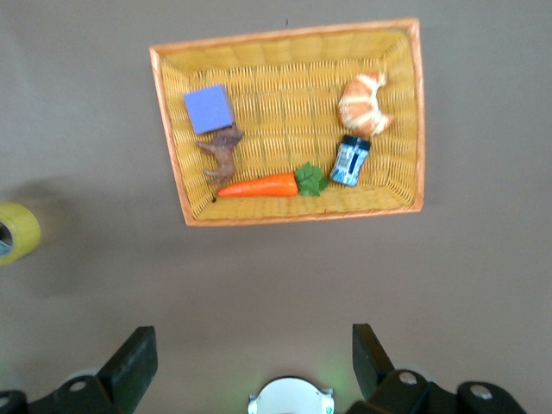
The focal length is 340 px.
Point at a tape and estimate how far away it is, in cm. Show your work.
Location: (15, 230)
Edges: (20, 204), (20, 257)
Span in the image = 257 - 204 = 53 px
Actual span ≈ 9.8 cm
Distance from the camera = focal length · actual span / span in the image = 340 · 9.8 / 53 = 62.9 cm
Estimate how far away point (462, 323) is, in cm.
64.9
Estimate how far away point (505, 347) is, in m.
0.658
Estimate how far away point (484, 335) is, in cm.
65.3
